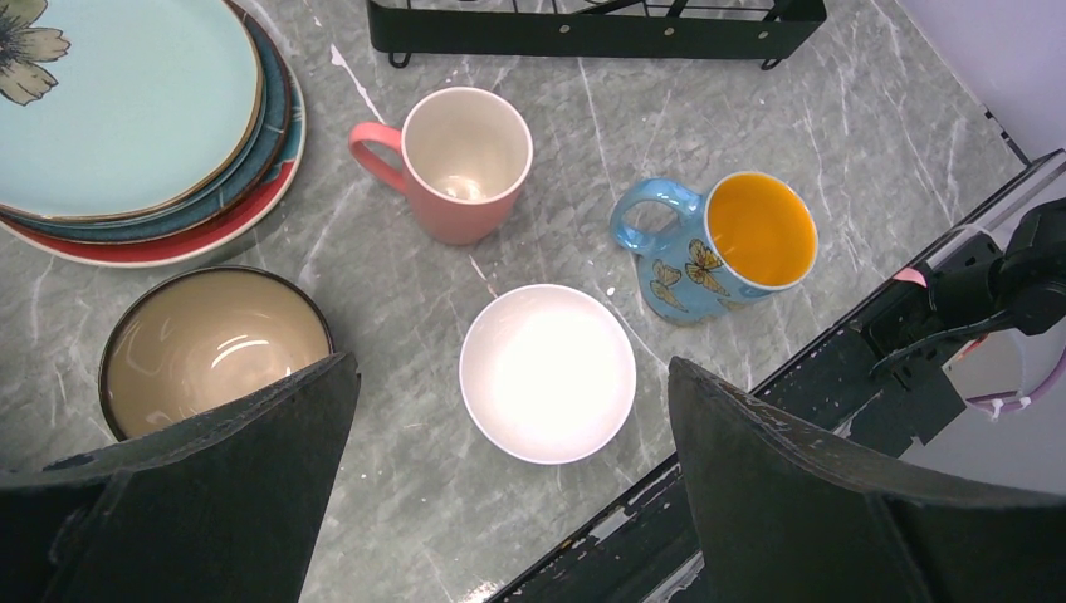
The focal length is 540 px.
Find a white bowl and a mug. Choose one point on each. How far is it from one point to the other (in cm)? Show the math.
White bowl: at (546, 358), depth ≈ 38.9 cm
Mug: at (460, 143), depth ≈ 38.8 cm
Gap in the image plane ≈ 16.5 cm
Depth gap = 38.9 − 38.8 = 0.1 cm
Straight-line distance = √(gap in the image plane² + depth gap²) = √(16.5² + 0.1²) = 16.5 cm
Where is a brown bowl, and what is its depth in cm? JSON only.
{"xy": [224, 329], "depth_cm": 34.5}
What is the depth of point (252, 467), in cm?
9.4
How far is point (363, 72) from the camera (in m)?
0.45
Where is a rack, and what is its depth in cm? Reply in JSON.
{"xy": [531, 28], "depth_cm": 44.6}
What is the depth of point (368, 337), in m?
0.40
